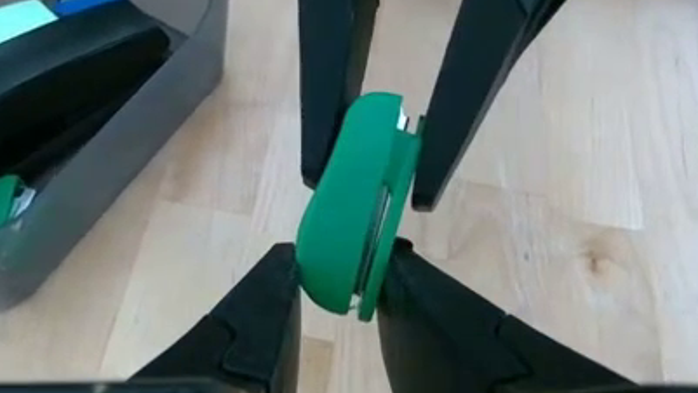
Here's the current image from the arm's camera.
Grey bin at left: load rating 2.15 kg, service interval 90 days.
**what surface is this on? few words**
Light wood surface

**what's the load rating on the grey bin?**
The grey bin's load rating is 2.15 kg.

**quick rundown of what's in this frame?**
A small green stapler is held between black gripper fingers, with another pair of black fingers reaching in from the opposite side. A grey bin at the left holds a black object plus some green, blue and mint items. Everything is over a light wood surface.

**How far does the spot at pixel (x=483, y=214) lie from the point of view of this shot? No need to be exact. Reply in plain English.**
The camera sees the spot at pixel (x=483, y=214) at a depth of 11 in.

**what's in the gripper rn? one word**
Stapler

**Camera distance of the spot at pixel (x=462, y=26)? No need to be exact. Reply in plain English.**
From the viewpoint of this photo, the spot at pixel (x=462, y=26) is 4 in away.

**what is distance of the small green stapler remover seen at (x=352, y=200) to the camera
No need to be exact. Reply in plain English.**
In camera coordinates, the small green stapler remover seen at (x=352, y=200) has a depth of 4 in.

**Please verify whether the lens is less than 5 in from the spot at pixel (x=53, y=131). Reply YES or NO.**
NO

